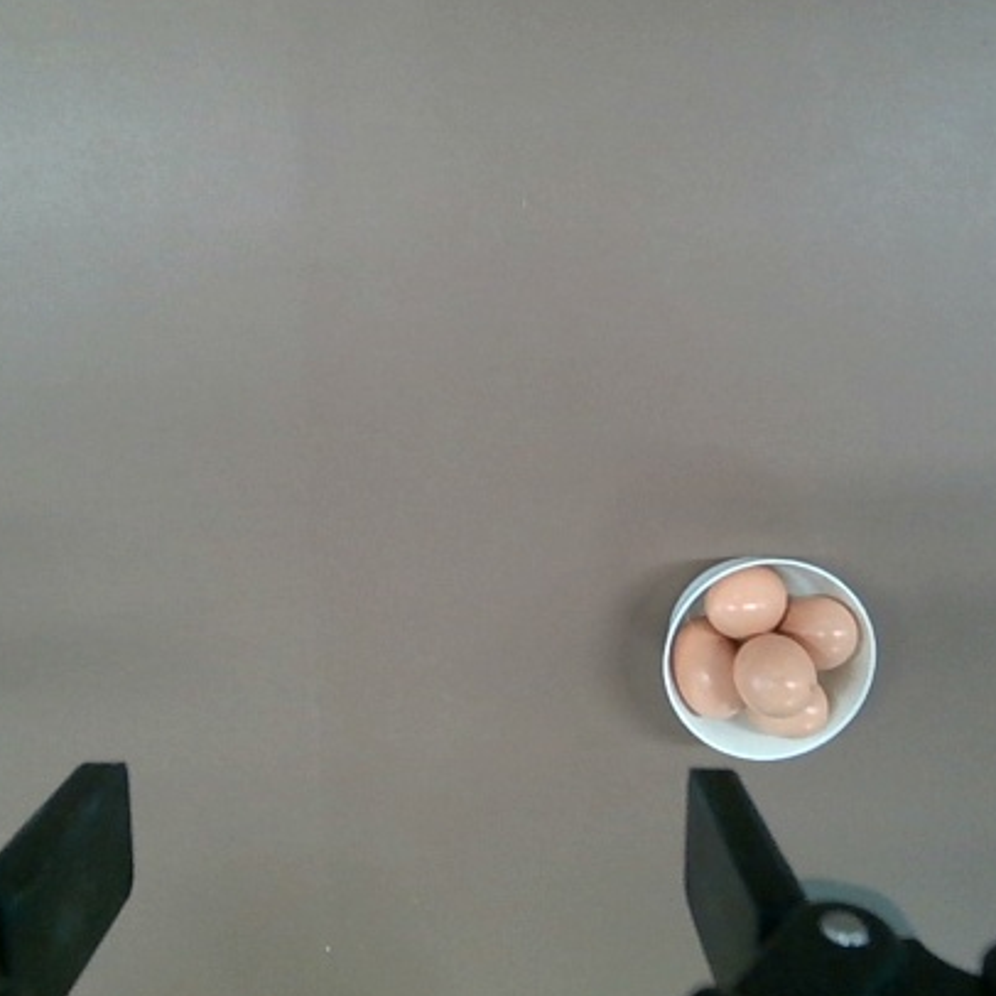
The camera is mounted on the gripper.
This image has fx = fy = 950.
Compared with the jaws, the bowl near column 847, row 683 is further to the right in the image.
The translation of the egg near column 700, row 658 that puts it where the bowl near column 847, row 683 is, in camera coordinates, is 8.4 centimetres right, 1.5 centimetres down and 0.4 centimetres forward.
